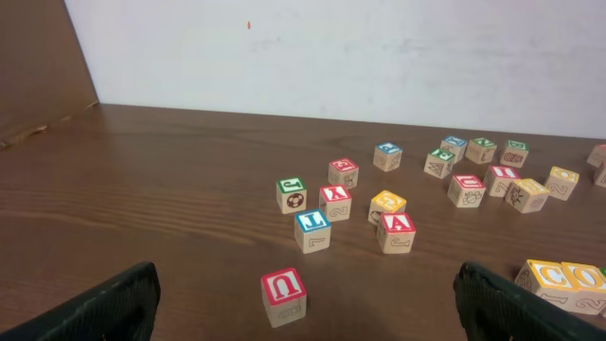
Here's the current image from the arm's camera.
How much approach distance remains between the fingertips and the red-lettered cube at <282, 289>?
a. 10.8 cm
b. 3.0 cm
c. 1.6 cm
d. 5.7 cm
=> a
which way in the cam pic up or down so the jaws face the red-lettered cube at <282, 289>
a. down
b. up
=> a
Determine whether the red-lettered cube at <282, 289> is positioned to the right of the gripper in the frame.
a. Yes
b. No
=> b
